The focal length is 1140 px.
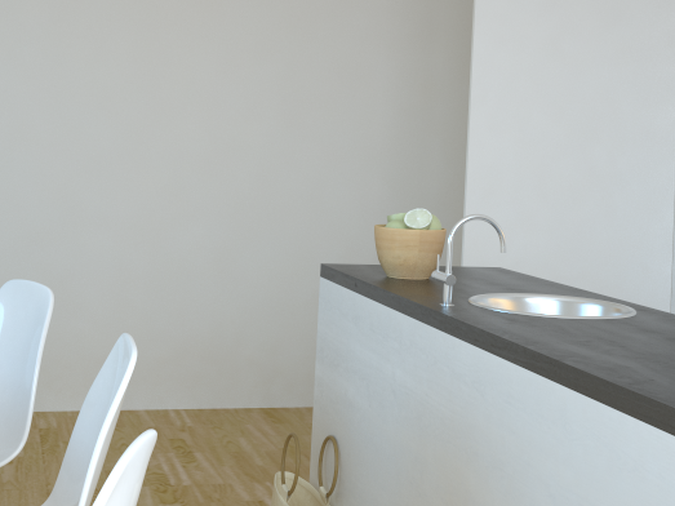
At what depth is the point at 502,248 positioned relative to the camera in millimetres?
2736

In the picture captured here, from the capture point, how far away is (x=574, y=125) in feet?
15.4

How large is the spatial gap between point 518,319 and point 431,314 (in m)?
0.21

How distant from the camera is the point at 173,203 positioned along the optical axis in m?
5.63

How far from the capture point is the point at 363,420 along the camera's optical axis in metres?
3.11

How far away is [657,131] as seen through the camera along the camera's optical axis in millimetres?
4819

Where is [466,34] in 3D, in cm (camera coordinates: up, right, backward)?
(116, 69, -598)

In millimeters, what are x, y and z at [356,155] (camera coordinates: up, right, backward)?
(501, 100, -5873)

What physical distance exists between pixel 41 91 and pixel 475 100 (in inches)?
84.2

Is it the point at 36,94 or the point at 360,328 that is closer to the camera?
the point at 360,328

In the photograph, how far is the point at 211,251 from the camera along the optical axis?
18.7 ft

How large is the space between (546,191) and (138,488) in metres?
3.34

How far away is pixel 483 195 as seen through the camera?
462 cm

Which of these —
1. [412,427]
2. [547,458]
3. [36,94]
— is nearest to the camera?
[547,458]

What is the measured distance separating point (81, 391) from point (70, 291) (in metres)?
0.48

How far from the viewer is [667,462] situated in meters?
1.72

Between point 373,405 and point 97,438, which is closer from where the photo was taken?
point 97,438

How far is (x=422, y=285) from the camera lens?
3082 millimetres

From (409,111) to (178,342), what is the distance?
1654 mm

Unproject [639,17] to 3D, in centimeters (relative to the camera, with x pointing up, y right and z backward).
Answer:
(99, 128, -475)

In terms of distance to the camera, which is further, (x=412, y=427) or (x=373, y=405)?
(x=373, y=405)

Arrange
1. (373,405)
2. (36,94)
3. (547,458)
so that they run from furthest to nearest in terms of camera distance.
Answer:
(36,94) > (373,405) > (547,458)

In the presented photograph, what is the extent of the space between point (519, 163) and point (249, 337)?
183 cm
